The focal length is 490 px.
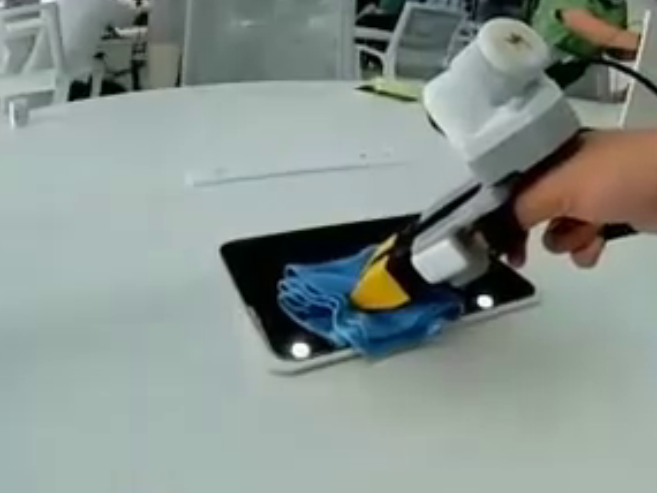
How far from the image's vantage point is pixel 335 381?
0.995 ft

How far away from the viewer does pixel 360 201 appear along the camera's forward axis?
1.828ft

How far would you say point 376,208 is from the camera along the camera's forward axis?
54.1cm

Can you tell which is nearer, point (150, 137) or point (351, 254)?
point (351, 254)

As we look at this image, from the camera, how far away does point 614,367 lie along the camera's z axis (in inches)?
12.79

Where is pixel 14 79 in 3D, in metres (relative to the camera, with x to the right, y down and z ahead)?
(-1.388, -0.753, 1.728)

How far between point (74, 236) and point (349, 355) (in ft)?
1.030

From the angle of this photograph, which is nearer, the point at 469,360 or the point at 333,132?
the point at 469,360

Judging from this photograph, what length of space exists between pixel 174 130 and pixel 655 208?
72.9 cm

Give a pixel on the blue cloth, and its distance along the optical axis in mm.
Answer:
(342, 305), 337 mm

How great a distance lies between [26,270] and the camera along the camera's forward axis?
392 mm

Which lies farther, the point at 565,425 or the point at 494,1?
the point at 494,1

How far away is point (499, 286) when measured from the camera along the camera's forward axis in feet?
1.315

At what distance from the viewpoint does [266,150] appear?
686 mm

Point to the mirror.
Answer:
[266,293]

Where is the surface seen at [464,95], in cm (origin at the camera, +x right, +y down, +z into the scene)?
(7.1, -8.3, 24.8)

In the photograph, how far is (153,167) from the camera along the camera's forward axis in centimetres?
62.3

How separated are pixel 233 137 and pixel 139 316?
45.1 cm

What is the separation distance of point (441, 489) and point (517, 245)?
155 millimetres
